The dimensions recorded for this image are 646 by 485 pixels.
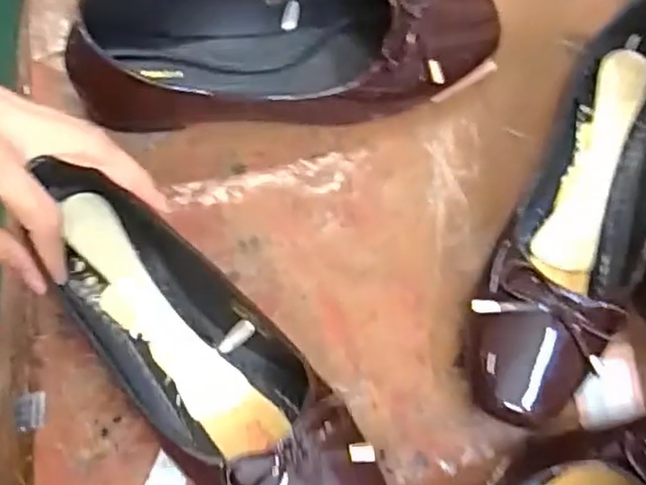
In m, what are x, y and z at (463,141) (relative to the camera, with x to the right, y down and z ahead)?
(0.086, -0.060, 0.438)

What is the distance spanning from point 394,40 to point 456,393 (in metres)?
0.207

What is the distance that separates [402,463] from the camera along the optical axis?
36.6cm

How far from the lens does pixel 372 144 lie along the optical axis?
1.408 feet

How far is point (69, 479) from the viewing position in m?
0.330

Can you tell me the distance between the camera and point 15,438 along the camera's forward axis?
348 mm

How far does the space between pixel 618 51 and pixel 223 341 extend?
0.308 metres

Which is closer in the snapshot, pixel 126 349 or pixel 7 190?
pixel 7 190

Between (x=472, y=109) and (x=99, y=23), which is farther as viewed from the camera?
(x=472, y=109)

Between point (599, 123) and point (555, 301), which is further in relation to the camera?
point (599, 123)

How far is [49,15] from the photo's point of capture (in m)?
0.421

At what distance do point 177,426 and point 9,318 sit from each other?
12.3 centimetres

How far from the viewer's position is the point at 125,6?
0.376 metres

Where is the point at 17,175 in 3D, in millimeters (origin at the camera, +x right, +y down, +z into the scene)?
(-136, -29, 283)

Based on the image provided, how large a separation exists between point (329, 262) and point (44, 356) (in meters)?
0.176

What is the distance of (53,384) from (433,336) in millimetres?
222

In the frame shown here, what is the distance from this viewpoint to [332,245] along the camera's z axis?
40.6cm

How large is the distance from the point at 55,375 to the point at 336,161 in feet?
0.699

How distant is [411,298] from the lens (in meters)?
0.399

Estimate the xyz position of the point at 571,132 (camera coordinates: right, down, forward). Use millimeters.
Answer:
(152, -65, 442)

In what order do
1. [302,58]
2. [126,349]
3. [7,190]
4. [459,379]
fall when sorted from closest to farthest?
[7,190] < [126,349] < [459,379] < [302,58]

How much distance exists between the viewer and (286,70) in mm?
425

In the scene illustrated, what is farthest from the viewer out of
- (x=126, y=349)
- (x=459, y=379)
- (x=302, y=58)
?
(x=302, y=58)
